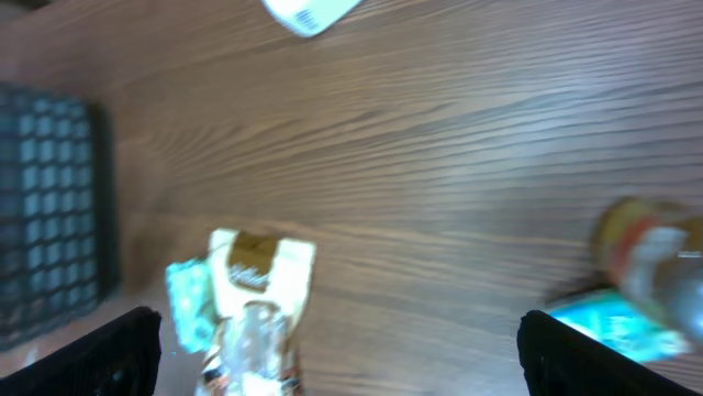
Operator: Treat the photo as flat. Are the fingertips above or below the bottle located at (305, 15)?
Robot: Below
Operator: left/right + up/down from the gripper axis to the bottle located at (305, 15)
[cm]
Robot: Left: 4.4 cm / up: 8.8 cm
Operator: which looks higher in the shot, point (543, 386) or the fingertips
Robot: The fingertips
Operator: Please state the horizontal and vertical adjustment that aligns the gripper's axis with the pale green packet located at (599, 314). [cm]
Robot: Right: 18.6 cm / down: 11.7 cm
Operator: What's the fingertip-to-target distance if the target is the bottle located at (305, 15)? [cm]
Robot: 33.6 cm
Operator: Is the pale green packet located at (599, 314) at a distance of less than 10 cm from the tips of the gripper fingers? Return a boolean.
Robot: False
